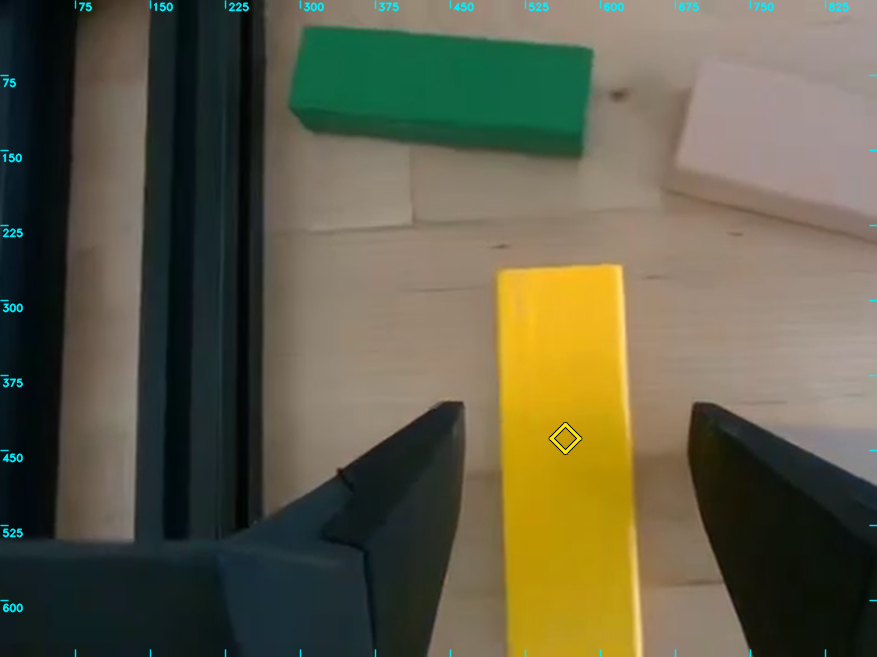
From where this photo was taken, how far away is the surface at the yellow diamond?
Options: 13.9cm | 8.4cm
13.9cm
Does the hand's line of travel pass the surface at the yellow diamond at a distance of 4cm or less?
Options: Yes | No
Yes
